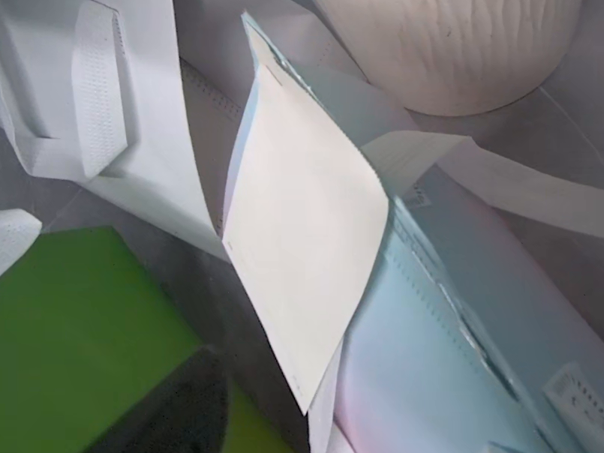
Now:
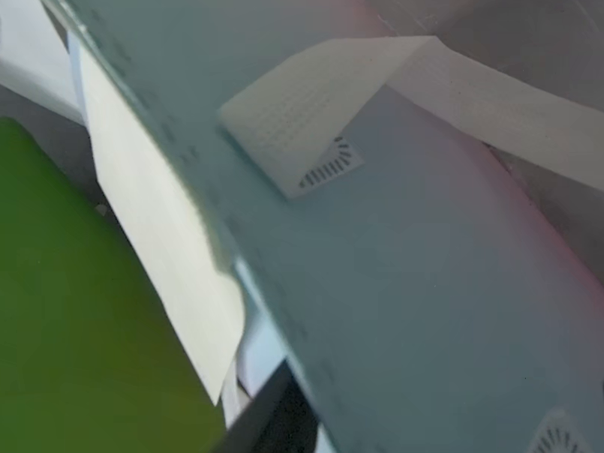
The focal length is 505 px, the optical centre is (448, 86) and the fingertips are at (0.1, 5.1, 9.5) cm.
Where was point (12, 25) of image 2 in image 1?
[150, 145]
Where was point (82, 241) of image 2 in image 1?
[161, 333]
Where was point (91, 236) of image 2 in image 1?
[169, 326]
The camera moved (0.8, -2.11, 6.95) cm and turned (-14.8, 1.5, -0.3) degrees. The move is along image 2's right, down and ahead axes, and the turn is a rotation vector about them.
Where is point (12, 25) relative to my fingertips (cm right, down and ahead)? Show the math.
Same point in image 1: (150, 145)
Lens distortion: small
With the camera's turn undone = (150, 145) rotated by (14.8, -1.5, 0.3) degrees = (131, 12)
Parallax in x = 131 - 12 = 119 px
Pixels from centre = 131 - 448 = -317 px
Depth = (focal length * move right - pixels from centre * move ahead) / parallax = (505 * 0.8 - (-317) * 6.95) / 119 = (404 - (-2203.15)) / 119 = 2607.15 / 119 = 21.9 cm
Right of the camera: about -19.1 cm
Down from the camera: about -2.5 cm
Offset = (right, down, depth) - fingertips = (-19.1, -2.5, 21.9) - (0.1, 5.1, 9.5) = (-19.2, -7.6, 12.4) cm
Between the fingers? no
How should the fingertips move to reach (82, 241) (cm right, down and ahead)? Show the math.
Same point in image 1: (161, 333)
Lens distortion: small
With the camera's turn undone = (161, 333) rotated by (14.8, -1.5, 0.3) degrees = (168, 188)
Parallax in x = 168 - 82 = 86 px
Pixels from centre = 168 - 448 = -280 px
Depth = (focal length * move right - pixels from centre * move ahead) / parallax = (505 * 0.8 - (-280) * 6.95) / 86 = (404 - (-1946)) / 86 = 2350 / 86 = 27.3 cm
Right of the camera: about -20.0 cm
Down from the camera: about 7.8 cm
Offset = (right, down, depth) - fingertips = (-20.0, 7.8, 27.3) - (0.1, 5.1, 9.5) = (-20.1, 2.7, 17.8) cm
Between the fingers? no
